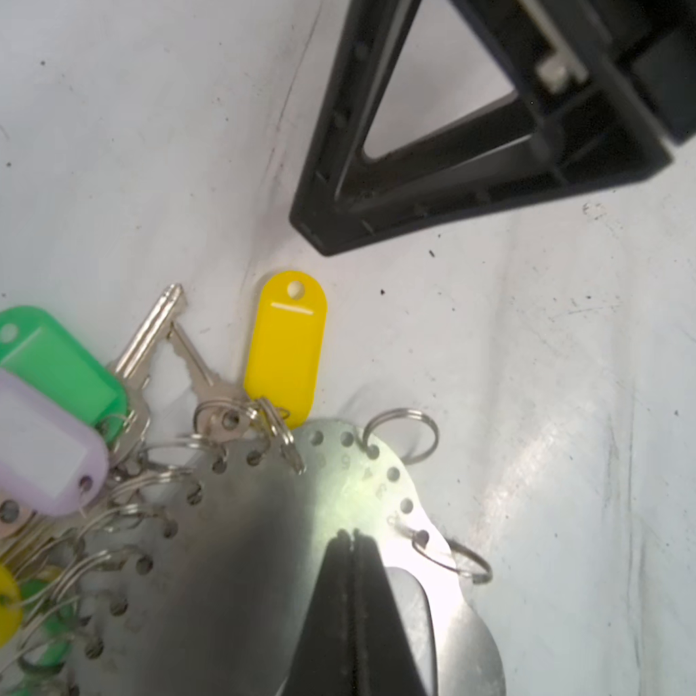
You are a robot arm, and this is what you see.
After an up-down flip of the picture, where would the silver key at [220, 423] sit relative to the green tag at [26, 344]: right or left?
Right.

If I'm looking into the lens and want the silver key at [220, 423] moved next to the green tag at [26, 344], do I move it to my right or left?
Right.

